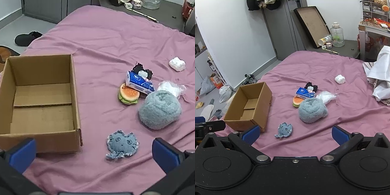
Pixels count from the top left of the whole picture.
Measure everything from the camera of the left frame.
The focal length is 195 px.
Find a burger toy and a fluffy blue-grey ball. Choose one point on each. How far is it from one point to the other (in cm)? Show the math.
Burger toy: at (129, 94), depth ≈ 45.4 cm
Fluffy blue-grey ball: at (160, 109), depth ≈ 38.0 cm
Gap across the image ≈ 6.0 cm
Depth gap = 45.4 - 38.0 = 7.4 cm
Total distance = sqrt(gap across the image^2 + depth gap^2) = sqrt(6.0^2 + 7.4^2) = 9.5 cm
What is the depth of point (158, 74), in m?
0.544
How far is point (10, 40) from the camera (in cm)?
137.5
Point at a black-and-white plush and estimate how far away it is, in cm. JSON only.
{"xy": [142, 72], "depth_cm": 50.5}
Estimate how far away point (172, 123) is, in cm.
42.3
